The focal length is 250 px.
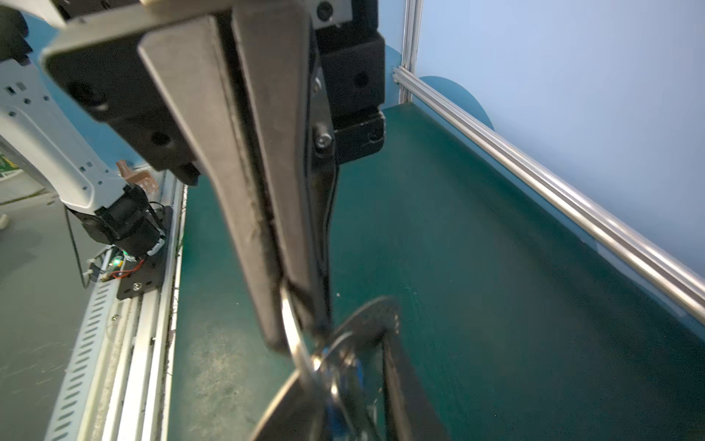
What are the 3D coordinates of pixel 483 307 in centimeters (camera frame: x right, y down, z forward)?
(20.4, 15.8, 39.1)

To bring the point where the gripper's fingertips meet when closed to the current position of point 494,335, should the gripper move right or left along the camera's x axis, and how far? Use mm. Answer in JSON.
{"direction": "right", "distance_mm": 207}

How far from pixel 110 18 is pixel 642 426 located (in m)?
0.550

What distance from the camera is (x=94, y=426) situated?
1.051ft

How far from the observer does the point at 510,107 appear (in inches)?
21.50

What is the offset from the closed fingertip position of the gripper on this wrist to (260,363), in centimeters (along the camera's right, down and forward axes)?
(-13.5, 16.9, 26.2)

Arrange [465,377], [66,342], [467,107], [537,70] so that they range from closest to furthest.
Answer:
1. [465,377]
2. [66,342]
3. [537,70]
4. [467,107]

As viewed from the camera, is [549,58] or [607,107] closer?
[607,107]

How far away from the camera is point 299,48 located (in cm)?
6.0

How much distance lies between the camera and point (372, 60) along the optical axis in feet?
0.312

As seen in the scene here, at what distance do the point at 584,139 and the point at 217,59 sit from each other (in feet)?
1.917

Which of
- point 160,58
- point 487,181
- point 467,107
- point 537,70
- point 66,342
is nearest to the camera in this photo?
point 160,58

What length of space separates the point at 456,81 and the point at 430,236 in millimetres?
421

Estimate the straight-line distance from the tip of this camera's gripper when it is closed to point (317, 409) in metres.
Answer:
0.037

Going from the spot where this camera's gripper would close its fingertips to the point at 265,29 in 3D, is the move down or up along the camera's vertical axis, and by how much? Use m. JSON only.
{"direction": "up", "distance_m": 0.090}

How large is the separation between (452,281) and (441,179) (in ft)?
0.806

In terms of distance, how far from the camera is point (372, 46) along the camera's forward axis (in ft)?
0.299

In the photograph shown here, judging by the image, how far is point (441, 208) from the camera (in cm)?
53.1

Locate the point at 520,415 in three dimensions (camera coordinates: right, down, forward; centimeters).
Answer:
(20.4, 24.7, 30.4)

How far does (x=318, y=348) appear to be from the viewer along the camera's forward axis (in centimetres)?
6.7

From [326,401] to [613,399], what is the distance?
0.451 m

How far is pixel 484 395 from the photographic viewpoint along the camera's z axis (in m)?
0.318

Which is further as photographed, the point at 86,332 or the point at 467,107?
the point at 467,107

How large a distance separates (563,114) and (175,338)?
0.756 metres

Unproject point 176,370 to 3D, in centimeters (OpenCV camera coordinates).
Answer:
(-25.7, 22.9, 35.7)

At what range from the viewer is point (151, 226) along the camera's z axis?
0.475 metres
